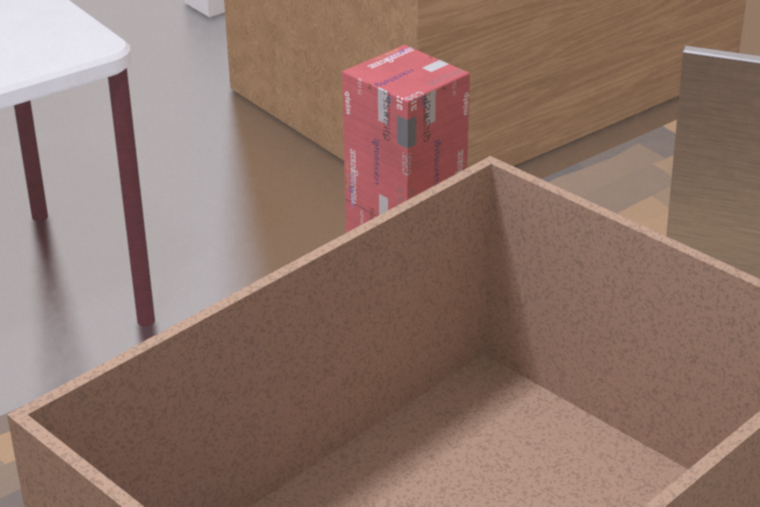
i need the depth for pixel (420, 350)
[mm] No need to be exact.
1064 millimeters.

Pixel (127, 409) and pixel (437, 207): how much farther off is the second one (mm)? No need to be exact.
144 millimeters.

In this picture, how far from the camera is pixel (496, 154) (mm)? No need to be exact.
2627 millimeters.

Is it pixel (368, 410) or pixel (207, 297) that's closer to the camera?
Pixel (368, 410).

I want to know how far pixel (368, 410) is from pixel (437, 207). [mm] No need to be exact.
155 millimeters.

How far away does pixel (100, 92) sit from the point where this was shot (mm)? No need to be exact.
2935 millimeters.

